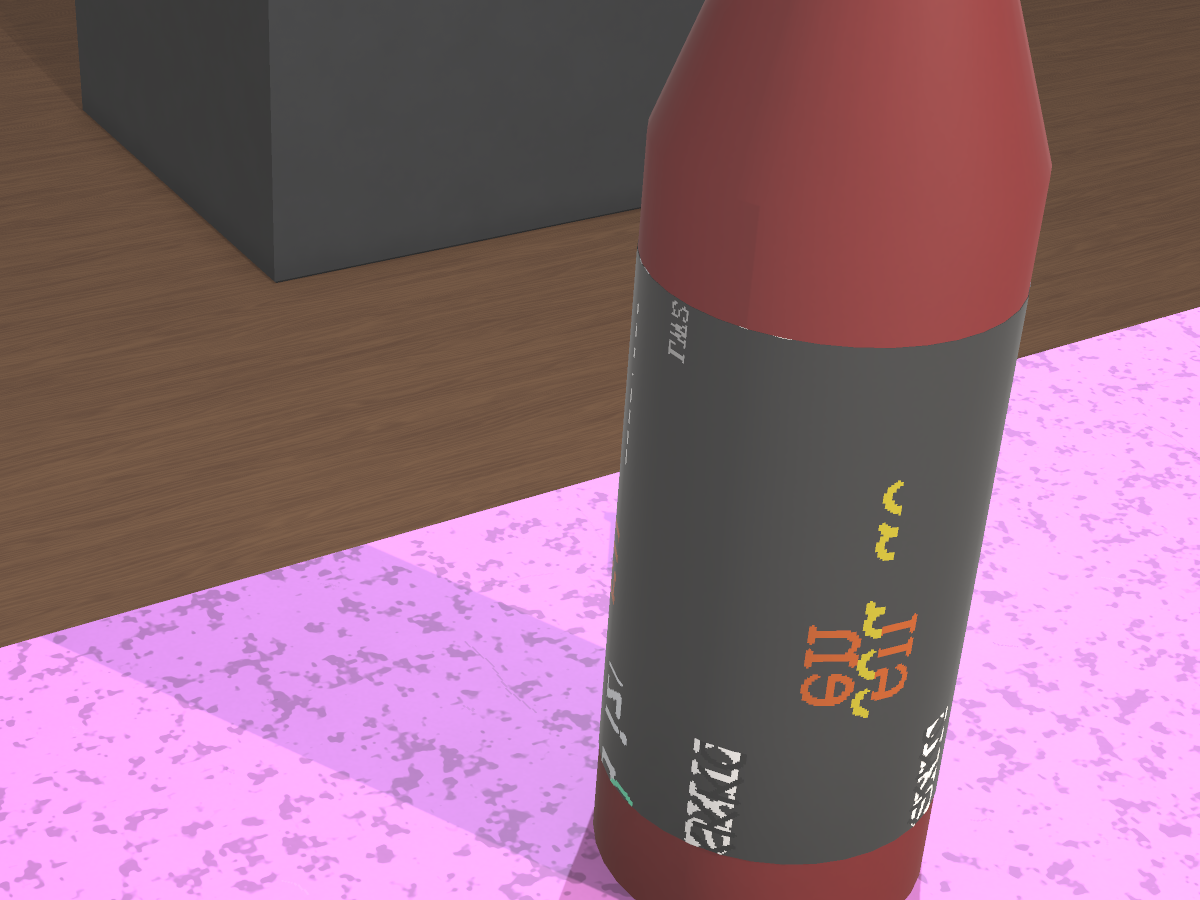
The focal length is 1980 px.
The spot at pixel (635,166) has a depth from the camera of 2.4 meters.
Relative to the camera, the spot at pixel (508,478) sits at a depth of 1.9 meters.
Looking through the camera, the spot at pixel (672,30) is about 2.3 meters away.
